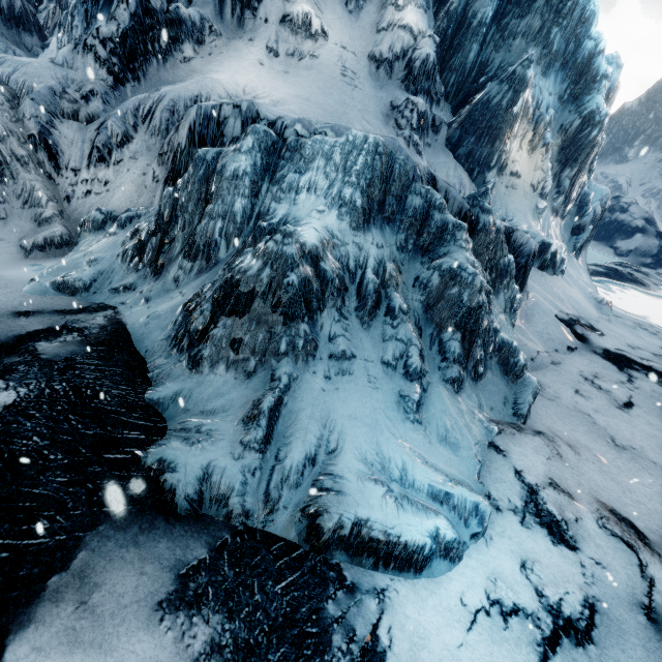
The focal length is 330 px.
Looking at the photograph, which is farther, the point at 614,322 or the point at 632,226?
the point at 632,226

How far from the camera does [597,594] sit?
17.4 ft

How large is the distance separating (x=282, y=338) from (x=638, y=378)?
13.2m

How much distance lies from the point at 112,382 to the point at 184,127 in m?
7.06

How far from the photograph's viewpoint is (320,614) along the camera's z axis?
410 centimetres

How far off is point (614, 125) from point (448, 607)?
359 ft

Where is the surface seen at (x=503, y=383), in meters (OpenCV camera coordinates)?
(4.52, 1.37, 8.70)

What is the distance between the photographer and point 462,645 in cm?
444

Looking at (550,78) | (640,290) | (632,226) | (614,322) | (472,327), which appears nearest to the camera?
(472,327)

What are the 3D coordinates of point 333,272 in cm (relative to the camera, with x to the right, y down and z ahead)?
(5, -124, 700)

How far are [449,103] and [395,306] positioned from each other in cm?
1770

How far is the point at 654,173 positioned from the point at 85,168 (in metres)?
101

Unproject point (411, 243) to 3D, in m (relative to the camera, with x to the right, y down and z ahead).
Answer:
(2.04, -2.22, 8.41)

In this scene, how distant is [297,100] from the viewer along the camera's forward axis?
13766mm

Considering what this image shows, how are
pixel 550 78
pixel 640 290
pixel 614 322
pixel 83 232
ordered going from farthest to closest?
pixel 640 290 > pixel 550 78 > pixel 614 322 > pixel 83 232

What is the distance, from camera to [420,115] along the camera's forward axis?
1598 centimetres

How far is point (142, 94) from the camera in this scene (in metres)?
10.9

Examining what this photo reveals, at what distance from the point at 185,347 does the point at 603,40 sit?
26.6 m

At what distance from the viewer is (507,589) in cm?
509

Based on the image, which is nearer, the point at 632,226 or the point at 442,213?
the point at 442,213

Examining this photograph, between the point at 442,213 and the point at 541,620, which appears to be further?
the point at 442,213

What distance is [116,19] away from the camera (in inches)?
445

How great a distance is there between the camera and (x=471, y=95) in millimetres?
18312
